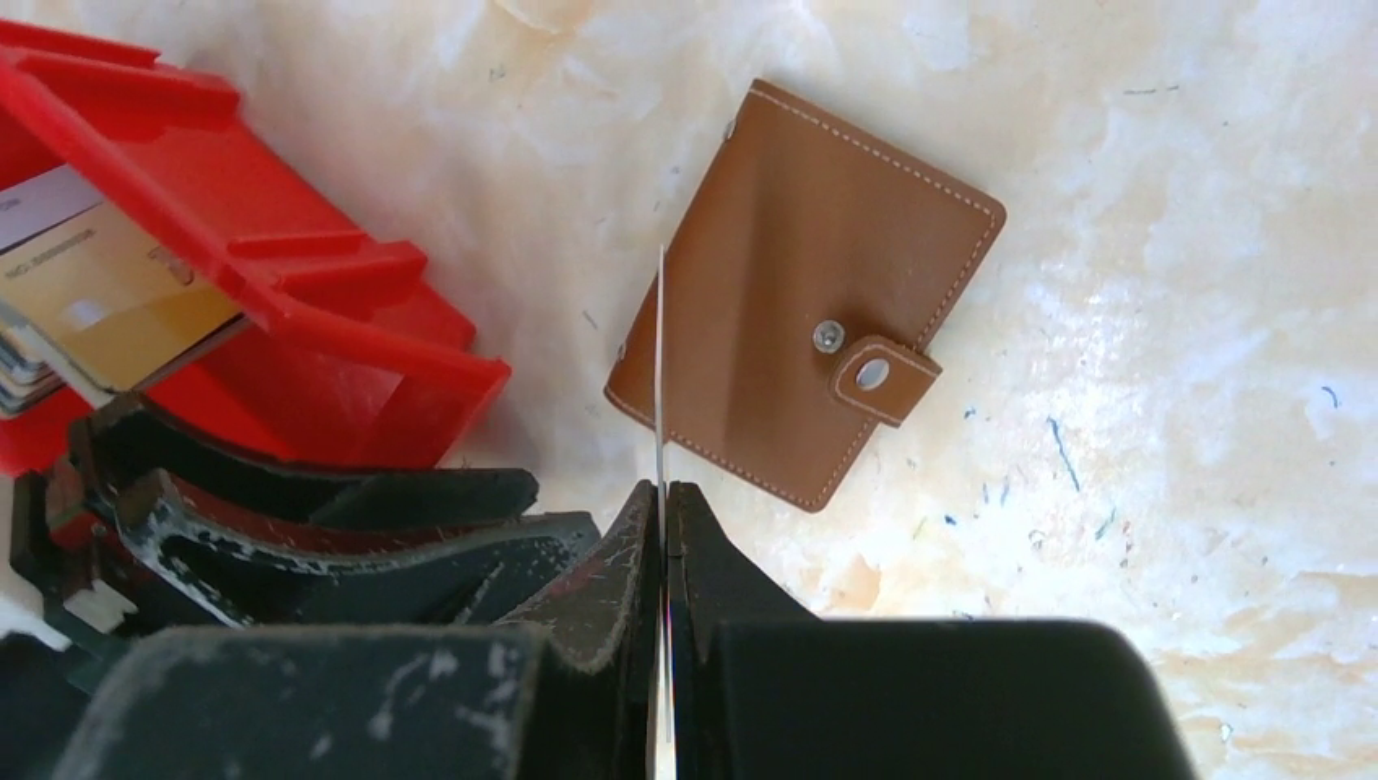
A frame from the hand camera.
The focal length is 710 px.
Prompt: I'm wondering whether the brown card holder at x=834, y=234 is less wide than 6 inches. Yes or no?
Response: yes

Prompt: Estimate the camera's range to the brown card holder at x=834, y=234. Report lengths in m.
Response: 0.192

